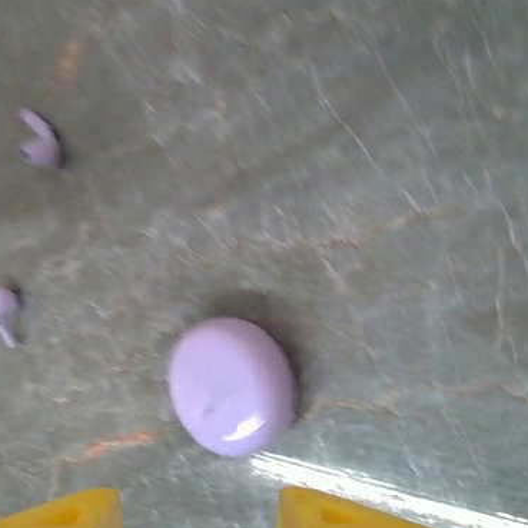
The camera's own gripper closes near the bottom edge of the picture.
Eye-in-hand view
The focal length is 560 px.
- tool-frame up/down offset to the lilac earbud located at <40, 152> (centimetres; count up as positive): 2.4
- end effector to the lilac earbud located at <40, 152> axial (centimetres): 18.1
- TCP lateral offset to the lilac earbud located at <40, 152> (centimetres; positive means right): -7.0
